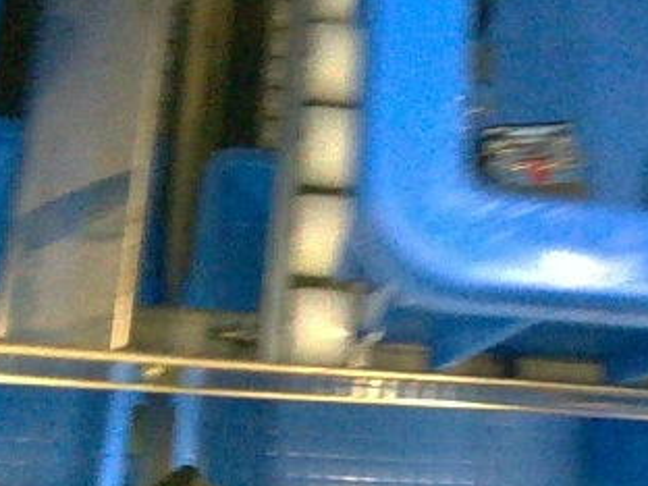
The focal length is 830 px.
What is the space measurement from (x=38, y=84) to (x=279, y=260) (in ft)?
0.308

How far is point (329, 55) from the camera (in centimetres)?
25.2

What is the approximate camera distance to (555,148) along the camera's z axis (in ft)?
0.968

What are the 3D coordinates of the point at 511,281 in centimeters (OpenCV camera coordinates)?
(3.1, 0.6, 13.5)

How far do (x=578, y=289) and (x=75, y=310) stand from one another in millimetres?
155

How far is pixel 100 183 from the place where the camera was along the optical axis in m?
0.256

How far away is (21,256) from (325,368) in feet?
0.301

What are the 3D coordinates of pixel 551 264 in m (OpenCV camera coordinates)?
(0.038, 0.004, 0.136)

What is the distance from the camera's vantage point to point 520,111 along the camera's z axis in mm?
323

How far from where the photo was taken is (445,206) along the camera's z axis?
0.449 feet

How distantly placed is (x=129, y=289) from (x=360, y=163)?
120 millimetres

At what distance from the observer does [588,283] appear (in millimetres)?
136

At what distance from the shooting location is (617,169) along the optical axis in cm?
32.2

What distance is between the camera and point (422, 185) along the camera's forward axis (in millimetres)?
137

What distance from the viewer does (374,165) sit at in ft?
0.452

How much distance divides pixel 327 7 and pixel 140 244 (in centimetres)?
8.9

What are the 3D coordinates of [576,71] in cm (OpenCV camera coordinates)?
(10.2, -6.9, 33.4)
